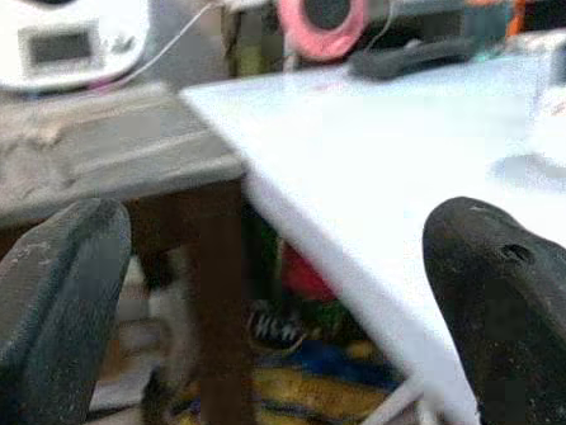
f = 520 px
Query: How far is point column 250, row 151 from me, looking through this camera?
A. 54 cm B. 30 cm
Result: A. 54 cm
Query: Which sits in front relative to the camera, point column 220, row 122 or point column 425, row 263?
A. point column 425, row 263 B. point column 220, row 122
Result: A. point column 425, row 263
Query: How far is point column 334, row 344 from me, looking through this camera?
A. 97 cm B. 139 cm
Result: A. 97 cm
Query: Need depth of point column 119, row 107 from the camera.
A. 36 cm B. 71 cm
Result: B. 71 cm
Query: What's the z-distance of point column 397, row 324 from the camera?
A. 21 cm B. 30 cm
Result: B. 30 cm
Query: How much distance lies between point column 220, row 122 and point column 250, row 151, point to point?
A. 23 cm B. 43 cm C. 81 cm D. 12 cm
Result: D. 12 cm
